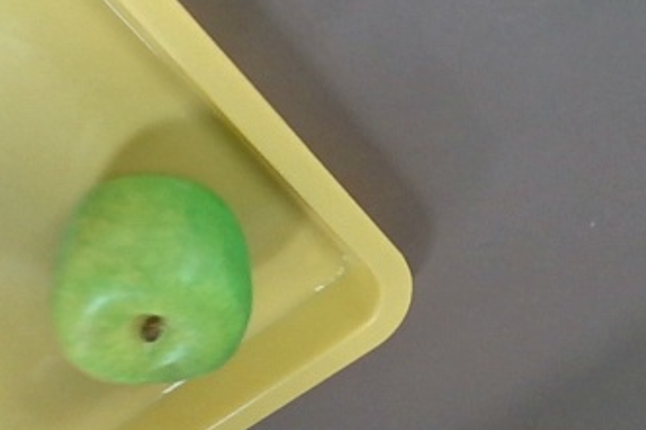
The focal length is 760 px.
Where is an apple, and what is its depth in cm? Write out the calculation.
Location: (152, 263)
Opposite edges: (152, 176), (152, 382)
Span in pixels = 382 - 176 = 206 px
True span ≈ 7.9 cm
Depth = focal length * true span / span in pixels = 760 * 7.9 / 206 = 29.1 cm
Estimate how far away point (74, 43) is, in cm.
27.8
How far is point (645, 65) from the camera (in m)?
0.31
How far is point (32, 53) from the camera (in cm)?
27.9
